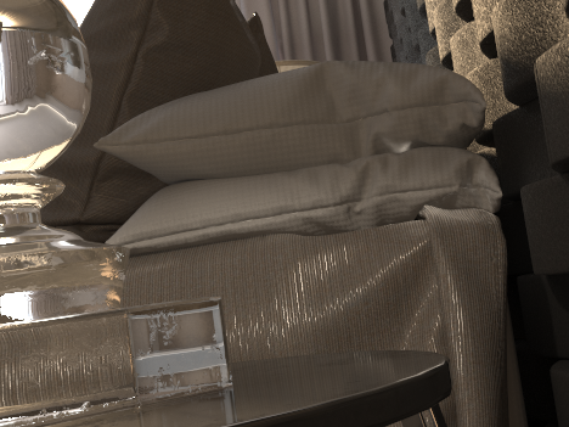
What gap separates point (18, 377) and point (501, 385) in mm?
698

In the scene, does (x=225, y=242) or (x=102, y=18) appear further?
(x=102, y=18)

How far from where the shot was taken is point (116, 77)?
1.59 meters

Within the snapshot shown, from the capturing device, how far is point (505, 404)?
1.10 metres

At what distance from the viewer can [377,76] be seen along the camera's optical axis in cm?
130

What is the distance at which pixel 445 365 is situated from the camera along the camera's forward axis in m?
0.54

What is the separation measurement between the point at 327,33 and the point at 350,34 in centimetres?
12

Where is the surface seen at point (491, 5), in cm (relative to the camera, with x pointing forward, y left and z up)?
(129, -25, 25)

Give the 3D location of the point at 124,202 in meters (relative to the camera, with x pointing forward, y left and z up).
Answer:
(1.60, 0.24, 0.02)

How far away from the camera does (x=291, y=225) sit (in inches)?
49.1

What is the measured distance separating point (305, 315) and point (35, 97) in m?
0.63

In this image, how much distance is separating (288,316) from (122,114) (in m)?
0.57

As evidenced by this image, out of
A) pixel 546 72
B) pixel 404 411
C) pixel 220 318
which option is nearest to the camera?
pixel 404 411

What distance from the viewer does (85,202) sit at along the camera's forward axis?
5.25 feet

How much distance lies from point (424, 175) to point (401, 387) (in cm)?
77

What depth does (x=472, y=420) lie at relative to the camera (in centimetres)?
107

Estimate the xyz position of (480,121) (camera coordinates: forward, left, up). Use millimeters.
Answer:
(1248, -231, 109)

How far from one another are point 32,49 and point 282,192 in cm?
70

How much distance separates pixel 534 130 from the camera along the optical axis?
1.22 metres

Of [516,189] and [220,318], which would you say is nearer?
[220,318]

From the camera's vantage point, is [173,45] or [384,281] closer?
[384,281]

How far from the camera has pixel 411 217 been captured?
1.25m

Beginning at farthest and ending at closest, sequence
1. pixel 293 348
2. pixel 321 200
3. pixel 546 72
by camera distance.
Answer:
pixel 321 200
pixel 293 348
pixel 546 72
